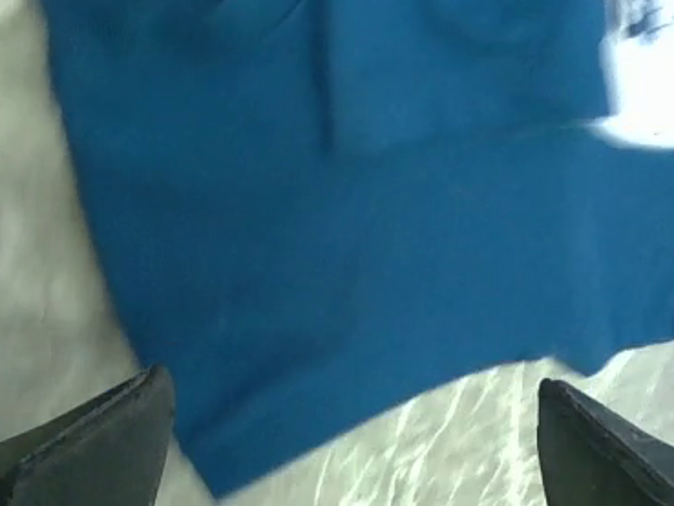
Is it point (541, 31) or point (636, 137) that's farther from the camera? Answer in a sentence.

Comparing how far point (541, 31) and point (636, 137) are from the camera, the farther is point (636, 137).

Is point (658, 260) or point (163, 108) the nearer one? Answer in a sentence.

For point (658, 260) versus point (163, 108), closer to the camera is point (163, 108).

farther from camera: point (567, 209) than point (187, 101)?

Yes.

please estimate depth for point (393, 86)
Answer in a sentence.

The z-distance from the camera to point (393, 86) is 25.5 cm.

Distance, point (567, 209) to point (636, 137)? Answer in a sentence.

The estimated distance from point (636, 137) to point (567, 209) is 7.0 cm.

